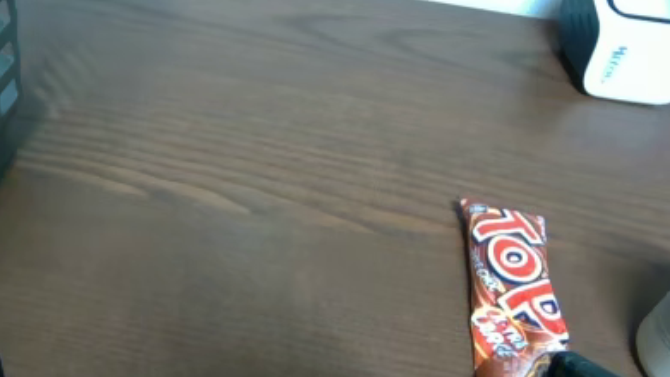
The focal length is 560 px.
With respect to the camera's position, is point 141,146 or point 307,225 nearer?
point 307,225

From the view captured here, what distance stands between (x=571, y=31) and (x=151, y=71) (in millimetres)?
372

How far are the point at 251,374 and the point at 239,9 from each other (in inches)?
14.23

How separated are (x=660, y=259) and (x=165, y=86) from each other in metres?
0.34

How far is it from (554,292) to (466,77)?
0.22 metres

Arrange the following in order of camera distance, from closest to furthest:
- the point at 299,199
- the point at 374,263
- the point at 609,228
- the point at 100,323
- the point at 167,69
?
1. the point at 100,323
2. the point at 374,263
3. the point at 299,199
4. the point at 609,228
5. the point at 167,69

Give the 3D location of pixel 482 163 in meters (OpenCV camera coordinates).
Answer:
(0.099, -0.017, 0.396)

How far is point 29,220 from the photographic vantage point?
285 mm

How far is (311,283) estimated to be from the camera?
0.29 m

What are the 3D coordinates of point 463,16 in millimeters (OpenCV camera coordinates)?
(125, -171, 571)

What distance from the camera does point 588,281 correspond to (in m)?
0.33

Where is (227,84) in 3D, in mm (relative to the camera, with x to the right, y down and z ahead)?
(-82, -78, 413)

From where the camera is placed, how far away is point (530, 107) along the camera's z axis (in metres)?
0.46

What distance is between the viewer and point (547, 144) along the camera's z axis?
42.6cm

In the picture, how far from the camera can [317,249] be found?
310 mm

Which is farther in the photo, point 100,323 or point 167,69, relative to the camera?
point 167,69

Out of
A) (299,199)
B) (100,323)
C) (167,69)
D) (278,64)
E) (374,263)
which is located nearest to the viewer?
(100,323)

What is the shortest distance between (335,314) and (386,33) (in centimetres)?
31.5

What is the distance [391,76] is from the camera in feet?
1.52

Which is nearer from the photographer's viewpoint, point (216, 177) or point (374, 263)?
point (374, 263)

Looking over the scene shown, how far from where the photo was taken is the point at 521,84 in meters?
0.49

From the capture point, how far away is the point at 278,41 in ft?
1.55

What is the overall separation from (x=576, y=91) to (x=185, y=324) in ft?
1.27
